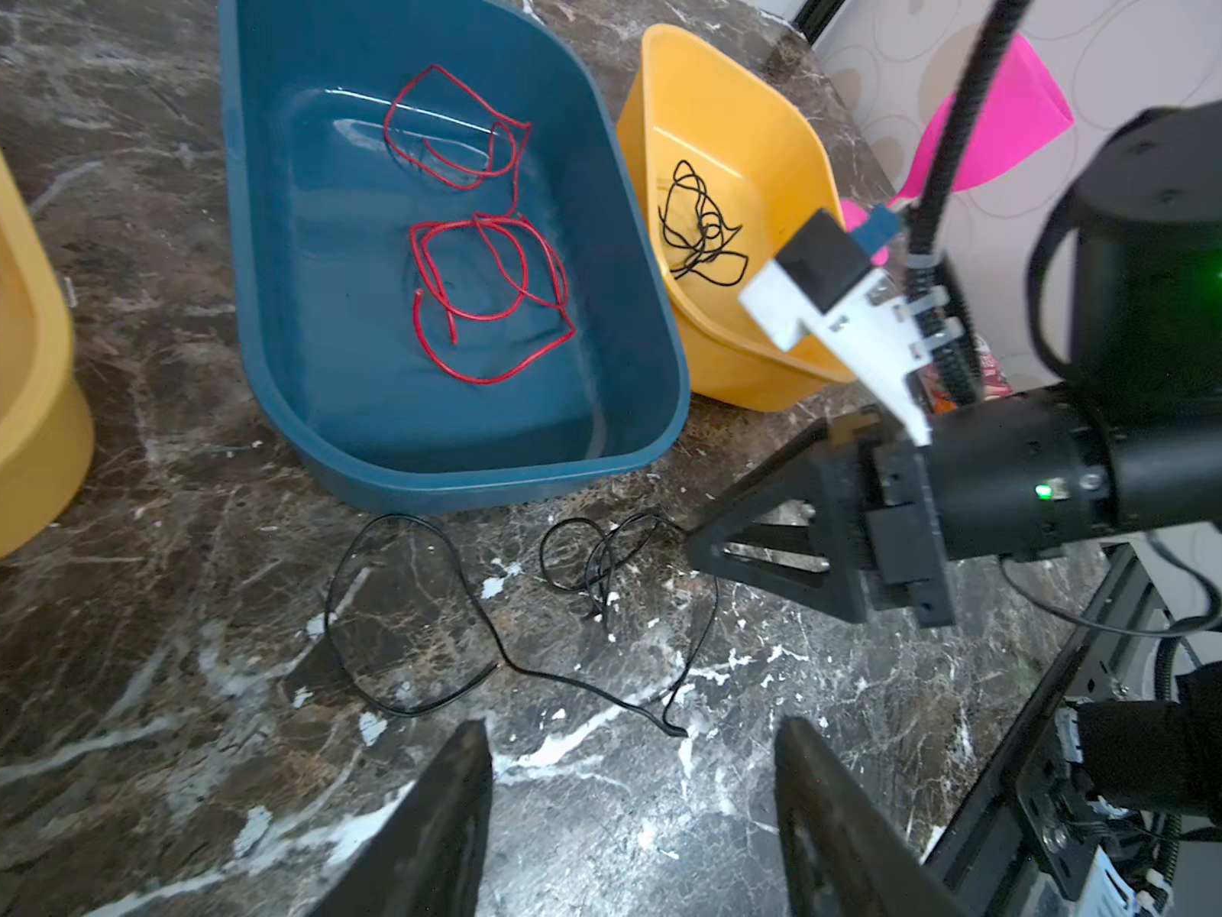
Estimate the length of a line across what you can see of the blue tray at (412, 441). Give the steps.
Physical size: about 16.6 cm
Edge pixels: (234, 263), (645, 233)
Apparent size = sqrt((645 - 234)^2 + (263 - 233)^2) = 412 px
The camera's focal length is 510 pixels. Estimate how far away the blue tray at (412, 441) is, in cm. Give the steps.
Distance = focal length * physical size / apparent size = 510 * 16.6 / 412 = 20.5 cm
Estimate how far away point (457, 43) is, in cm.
26.7
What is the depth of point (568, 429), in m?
0.263
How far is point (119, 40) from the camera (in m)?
0.228
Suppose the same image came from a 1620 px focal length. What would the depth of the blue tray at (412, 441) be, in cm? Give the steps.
Distance = focal length * physical size / apparent size = 1620 * 16.6 / 412 = 65.3 cm
